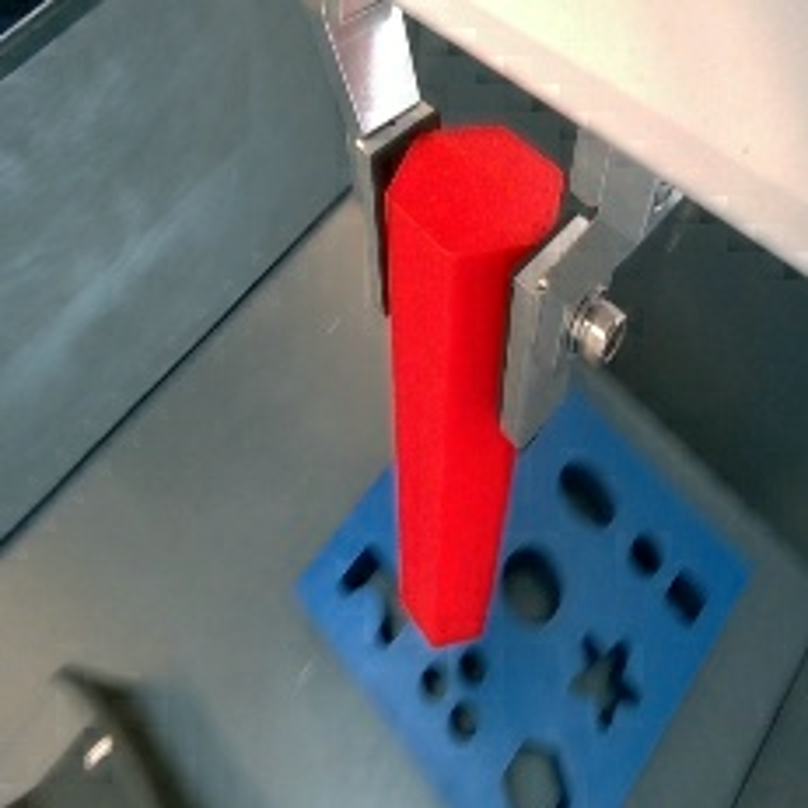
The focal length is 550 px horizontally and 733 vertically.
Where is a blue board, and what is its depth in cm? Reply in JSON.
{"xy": [610, 596], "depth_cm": 37.3}
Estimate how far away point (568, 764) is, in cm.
34.2
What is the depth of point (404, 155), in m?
0.13
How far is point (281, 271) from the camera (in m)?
0.53
